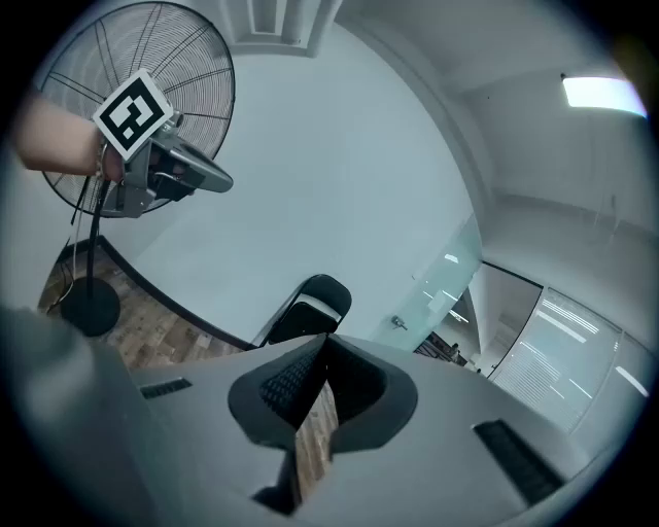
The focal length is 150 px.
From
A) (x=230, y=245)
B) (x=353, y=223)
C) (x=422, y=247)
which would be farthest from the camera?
(x=422, y=247)

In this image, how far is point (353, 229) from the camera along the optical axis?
3.425ft

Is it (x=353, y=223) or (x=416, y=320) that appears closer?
(x=353, y=223)

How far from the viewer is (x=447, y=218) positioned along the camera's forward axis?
4.152ft

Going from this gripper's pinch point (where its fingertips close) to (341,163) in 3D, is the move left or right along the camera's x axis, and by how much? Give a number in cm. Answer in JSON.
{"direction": "right", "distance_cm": 7.9}

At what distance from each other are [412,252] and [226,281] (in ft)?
4.828

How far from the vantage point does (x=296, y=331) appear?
105.7 cm

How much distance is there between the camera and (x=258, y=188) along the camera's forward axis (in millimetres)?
803

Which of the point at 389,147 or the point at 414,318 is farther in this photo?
the point at 414,318

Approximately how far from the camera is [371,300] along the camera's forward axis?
4.268 ft

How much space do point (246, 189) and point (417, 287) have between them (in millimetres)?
1648

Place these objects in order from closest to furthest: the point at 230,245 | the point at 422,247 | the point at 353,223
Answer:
1. the point at 230,245
2. the point at 353,223
3. the point at 422,247

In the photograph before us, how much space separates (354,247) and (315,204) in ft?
1.332

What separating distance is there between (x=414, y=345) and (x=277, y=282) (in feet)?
5.857

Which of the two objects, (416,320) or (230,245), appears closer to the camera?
(230,245)

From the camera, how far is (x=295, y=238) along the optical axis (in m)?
0.956

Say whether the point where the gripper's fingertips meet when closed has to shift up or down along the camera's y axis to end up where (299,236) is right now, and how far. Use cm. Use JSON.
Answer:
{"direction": "up", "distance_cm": 20.5}

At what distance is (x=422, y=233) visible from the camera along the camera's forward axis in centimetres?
123.0

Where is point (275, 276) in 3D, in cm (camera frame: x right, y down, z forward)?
(-36.3, 10.8, 99.9)

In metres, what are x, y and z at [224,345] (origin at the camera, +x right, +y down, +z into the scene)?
(-0.837, 0.681, 1.006)

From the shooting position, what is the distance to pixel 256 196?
2.665 feet

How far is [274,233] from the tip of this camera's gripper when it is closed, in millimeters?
897

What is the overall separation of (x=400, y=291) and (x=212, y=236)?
155.3 centimetres

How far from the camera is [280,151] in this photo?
30.07 inches

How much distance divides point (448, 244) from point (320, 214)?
4.464ft

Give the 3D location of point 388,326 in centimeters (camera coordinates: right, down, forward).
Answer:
(58.4, 66.1, 141.1)

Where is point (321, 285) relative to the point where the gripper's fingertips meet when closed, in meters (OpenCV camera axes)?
(-0.049, 0.124, 0.960)
